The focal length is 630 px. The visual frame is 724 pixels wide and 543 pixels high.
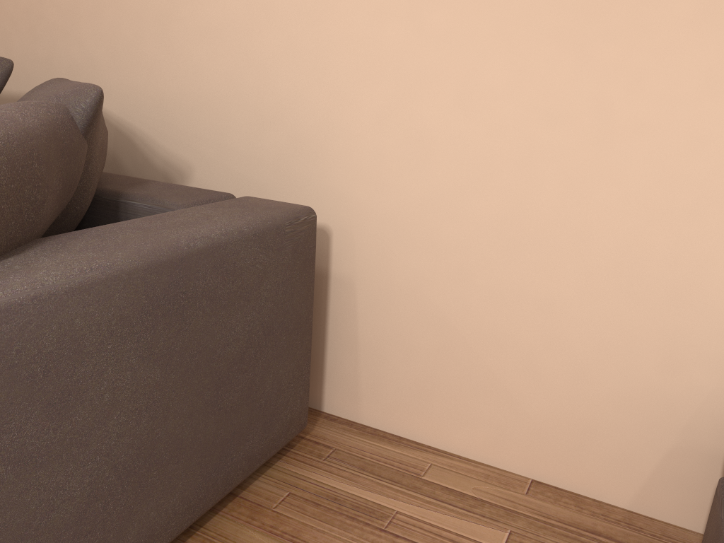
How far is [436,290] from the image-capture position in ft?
6.12

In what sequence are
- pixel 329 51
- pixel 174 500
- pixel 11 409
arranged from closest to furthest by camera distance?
pixel 11 409 → pixel 174 500 → pixel 329 51

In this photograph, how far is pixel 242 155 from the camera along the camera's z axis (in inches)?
81.6

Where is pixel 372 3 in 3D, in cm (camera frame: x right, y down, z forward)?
(3, -75, 175)

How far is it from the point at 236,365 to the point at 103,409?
1.31 ft

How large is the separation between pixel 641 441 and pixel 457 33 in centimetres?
120

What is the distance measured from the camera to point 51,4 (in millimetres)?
2302

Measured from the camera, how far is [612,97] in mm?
1533

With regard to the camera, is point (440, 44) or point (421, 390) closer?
point (440, 44)

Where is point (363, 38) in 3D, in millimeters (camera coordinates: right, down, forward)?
(5, -664, 1787)

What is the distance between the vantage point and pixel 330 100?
6.16 feet

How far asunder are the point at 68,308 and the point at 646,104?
1.34 m

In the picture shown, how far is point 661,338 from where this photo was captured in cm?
161

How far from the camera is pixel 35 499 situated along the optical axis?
3.47ft

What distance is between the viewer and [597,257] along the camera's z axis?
64.4 inches

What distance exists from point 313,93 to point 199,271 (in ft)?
2.66

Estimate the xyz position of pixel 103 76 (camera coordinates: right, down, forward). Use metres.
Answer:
(-0.93, -0.71, 2.27)

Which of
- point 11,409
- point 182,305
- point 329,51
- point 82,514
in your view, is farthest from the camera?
point 329,51

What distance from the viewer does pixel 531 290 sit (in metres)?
1.74

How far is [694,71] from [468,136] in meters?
0.56

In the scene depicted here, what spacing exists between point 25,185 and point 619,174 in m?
1.32

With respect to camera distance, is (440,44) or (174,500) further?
(440,44)

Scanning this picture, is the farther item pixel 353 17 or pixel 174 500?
pixel 353 17
